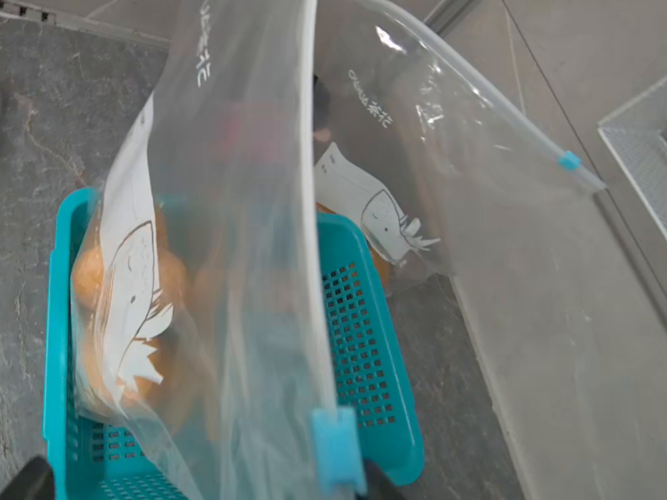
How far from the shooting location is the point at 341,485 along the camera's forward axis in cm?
9.1

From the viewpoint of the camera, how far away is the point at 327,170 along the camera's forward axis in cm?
51.9

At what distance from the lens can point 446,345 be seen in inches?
28.47

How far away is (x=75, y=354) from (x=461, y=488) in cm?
51.5

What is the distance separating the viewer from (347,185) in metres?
0.522

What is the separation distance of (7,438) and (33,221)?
20.3 centimetres

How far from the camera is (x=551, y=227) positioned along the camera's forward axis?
2.367 ft

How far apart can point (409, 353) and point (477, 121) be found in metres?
0.337

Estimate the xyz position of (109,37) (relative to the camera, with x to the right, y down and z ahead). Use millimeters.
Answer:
(-322, -291, 580)

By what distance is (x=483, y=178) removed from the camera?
18.20 inches

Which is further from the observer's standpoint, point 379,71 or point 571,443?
point 571,443

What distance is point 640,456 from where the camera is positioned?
0.642m

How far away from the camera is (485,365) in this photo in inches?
29.86

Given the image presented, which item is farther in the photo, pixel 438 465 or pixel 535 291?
pixel 535 291

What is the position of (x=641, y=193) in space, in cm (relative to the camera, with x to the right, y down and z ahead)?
(28.3, -5.5, 53.3)

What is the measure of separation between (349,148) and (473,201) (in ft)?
0.415

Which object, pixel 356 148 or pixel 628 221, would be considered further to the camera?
pixel 628 221

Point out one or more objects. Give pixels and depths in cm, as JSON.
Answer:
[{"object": "blue slider", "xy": [336, 447], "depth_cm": 8.9}]
